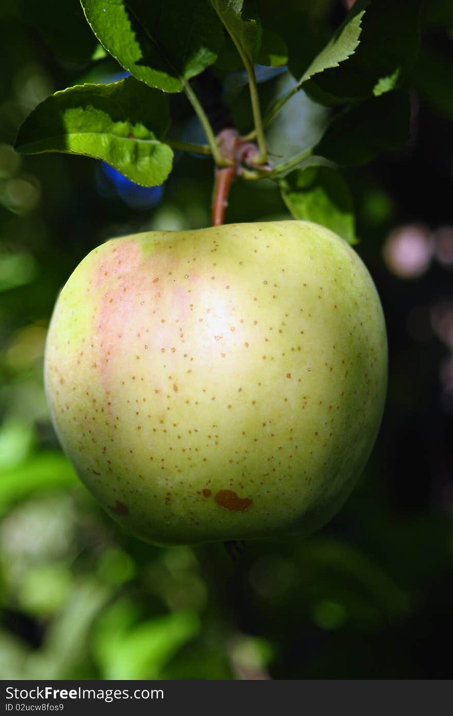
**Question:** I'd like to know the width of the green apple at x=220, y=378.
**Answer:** Roughly 7.7 centimeters.

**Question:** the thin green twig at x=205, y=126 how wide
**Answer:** Roughly 0.2 centimeters.

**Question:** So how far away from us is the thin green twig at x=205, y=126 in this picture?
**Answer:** Roughly 25.1 centimeters.

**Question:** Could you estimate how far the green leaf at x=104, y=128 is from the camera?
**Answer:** Roughly 23.5 centimeters.

